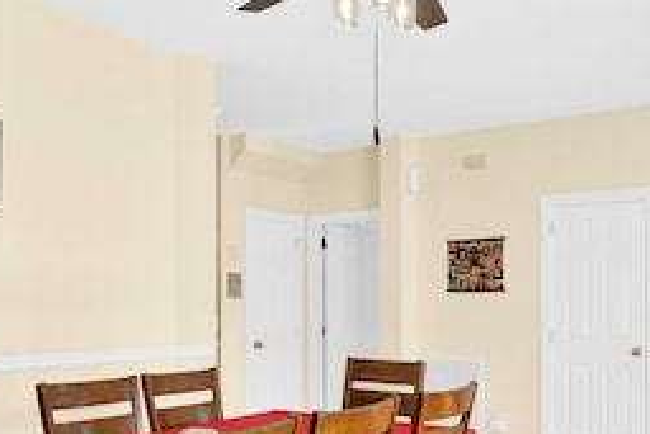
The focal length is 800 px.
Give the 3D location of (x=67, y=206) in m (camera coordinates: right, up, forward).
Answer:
(-1.23, 0.03, 3.97)

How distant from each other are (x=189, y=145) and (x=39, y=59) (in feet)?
3.01

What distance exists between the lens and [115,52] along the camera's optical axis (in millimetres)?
4279

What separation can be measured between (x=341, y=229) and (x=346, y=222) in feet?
0.71

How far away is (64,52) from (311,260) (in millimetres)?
3557

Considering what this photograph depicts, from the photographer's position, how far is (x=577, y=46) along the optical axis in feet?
14.4

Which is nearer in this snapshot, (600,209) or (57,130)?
(57,130)

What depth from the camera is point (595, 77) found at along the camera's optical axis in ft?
16.2

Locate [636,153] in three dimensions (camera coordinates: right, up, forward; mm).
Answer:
(2152, 421, 5561)

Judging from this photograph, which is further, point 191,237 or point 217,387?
point 191,237

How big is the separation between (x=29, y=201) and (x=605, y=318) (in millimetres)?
3860

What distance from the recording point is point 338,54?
462cm

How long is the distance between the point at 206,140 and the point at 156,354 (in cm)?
122

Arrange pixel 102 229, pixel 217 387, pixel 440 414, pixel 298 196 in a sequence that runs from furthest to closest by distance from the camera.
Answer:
1. pixel 298 196
2. pixel 102 229
3. pixel 217 387
4. pixel 440 414

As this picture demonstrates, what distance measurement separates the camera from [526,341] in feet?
19.4

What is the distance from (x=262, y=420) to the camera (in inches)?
116

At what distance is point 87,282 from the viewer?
13.2 ft

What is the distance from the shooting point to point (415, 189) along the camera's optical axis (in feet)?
21.3

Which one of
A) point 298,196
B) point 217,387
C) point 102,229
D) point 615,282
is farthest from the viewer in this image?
point 298,196

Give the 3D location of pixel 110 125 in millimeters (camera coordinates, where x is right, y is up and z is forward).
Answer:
(-1070, 435, 4221)

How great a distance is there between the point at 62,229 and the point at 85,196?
218mm

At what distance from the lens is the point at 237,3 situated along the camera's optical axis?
12.9 ft

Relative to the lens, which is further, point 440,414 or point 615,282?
point 615,282
